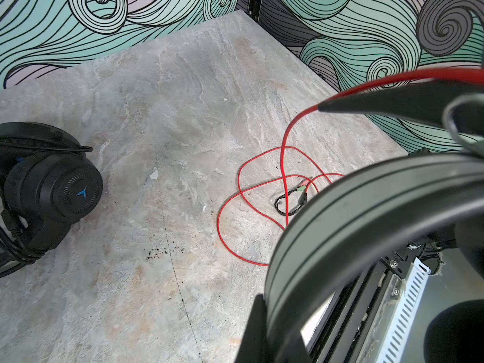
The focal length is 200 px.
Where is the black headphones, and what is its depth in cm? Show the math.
Position in the image: (42, 170)
Edge pixels: (42, 124), (42, 255)
Apparent size = 255 - 124 = 131 px
Physical size ≈ 17.3 cm
Distance from the camera = focal length × physical size / apparent size = 200 × 17.3 / 131 = 26.4 cm
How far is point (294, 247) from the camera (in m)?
0.069
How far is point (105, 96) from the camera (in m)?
0.435
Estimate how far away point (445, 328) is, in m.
0.147
